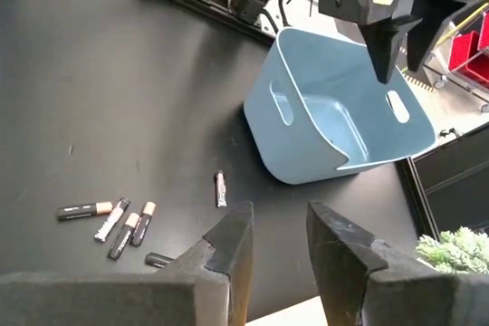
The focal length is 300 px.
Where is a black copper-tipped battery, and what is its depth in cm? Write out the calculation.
Location: (148, 209)
Edges: (135, 245), (151, 202)
Size in pixels = sqrt((151 - 135)**2 + (245 - 202)**2) = 46 px
True size ~ 4.4 cm
Distance from the camera = focal length * true size / size in pixels = 300 * 4.4 / 46 = 28.7 cm
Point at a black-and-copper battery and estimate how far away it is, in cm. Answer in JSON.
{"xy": [88, 209], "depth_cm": 26.2}
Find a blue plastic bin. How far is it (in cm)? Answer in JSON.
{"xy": [338, 123], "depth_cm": 54.3}
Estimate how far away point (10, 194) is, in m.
0.24
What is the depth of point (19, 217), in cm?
23.8
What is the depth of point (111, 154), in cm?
30.1
